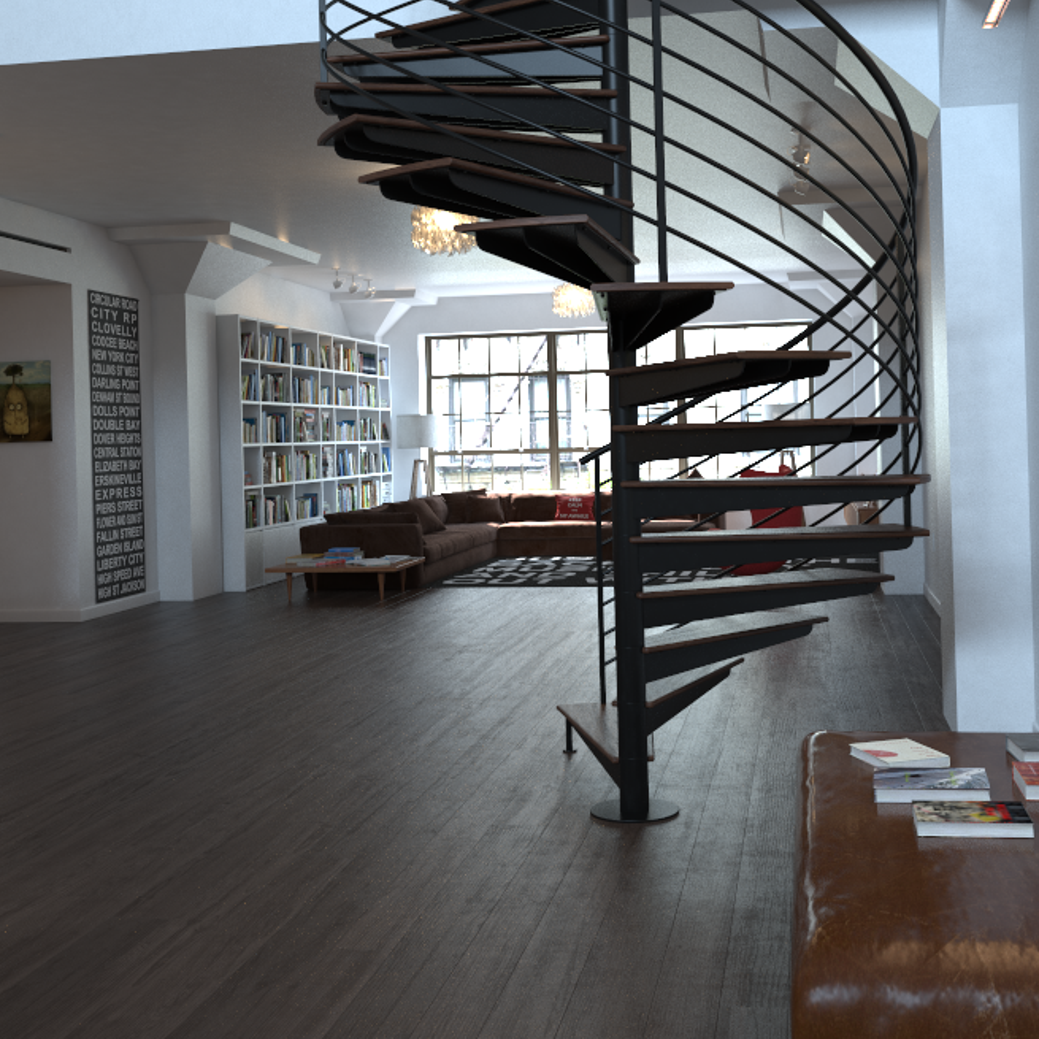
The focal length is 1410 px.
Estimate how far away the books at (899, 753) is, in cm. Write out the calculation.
Edges: (852, 756), (946, 754)
True span ≈ 23.2 cm
Apparent span = √((946 − 852)² + (756 − 754)²) = 94 px
Distance = focal length × true span / apparent span = 1410 × 23.2 / 94 = 348.0 cm
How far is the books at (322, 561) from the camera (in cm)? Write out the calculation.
Edges: (290, 562), (346, 560)
True span ≈ 45.8 cm
Apparent span = √((346 − 290)² + (562 − 560)²) = 56 px
Distance = focal length × true span / apparent span = 1410 × 45.8 / 56 = 1153.2 cm
